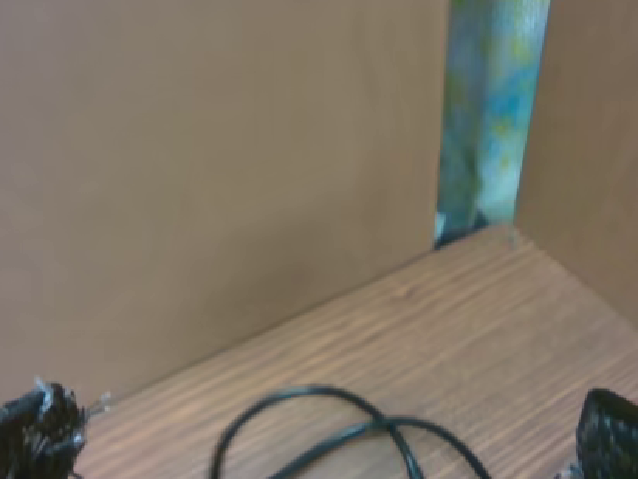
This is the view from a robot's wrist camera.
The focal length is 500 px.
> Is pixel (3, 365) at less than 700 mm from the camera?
yes
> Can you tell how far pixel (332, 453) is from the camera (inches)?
approx. 11.6 in
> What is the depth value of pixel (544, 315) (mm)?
approx. 343 mm
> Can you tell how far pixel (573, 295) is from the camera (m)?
approx. 0.351 m
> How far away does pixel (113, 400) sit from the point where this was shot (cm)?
approx. 33.9 cm
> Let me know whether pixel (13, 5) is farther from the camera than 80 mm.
yes
